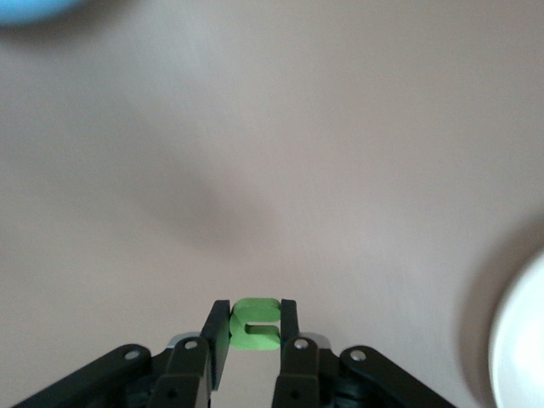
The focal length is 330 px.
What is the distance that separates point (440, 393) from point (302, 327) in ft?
0.391

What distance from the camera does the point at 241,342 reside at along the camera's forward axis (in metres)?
0.152

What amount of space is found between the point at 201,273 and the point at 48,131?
15.0 centimetres

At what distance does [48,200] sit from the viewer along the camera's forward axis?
23.8 cm

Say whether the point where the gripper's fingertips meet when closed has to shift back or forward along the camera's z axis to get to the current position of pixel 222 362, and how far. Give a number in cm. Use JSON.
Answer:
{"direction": "back", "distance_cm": 2.6}

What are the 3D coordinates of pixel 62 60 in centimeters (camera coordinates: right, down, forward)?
(-14.9, -10.3, 23.0)

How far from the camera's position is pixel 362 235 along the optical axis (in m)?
0.241

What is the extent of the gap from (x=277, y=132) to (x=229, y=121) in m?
0.035

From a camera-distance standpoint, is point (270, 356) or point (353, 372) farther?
point (270, 356)

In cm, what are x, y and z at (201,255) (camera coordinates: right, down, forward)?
(-5.4, 3.5, 24.2)

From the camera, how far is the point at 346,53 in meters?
0.230

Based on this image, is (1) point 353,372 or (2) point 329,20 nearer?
(1) point 353,372

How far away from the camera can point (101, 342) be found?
24.7 cm

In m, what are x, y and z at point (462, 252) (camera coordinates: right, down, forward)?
(0.139, 0.033, 0.242)

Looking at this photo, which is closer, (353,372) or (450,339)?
(353,372)

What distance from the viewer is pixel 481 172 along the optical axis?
23.7 cm

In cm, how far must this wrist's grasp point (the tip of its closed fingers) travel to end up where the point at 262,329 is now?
1.2

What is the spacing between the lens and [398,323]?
0.246m

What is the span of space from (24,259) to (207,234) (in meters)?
0.138

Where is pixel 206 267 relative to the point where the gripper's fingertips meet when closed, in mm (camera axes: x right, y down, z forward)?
(-40, -18, 78)

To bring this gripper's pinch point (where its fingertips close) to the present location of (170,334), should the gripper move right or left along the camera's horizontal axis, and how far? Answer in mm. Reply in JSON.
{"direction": "left", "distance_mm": 68}

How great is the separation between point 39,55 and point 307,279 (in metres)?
0.248

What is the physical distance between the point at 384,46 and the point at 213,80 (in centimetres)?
12.3

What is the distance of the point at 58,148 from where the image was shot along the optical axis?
0.771 ft

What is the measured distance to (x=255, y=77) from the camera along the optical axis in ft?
0.760
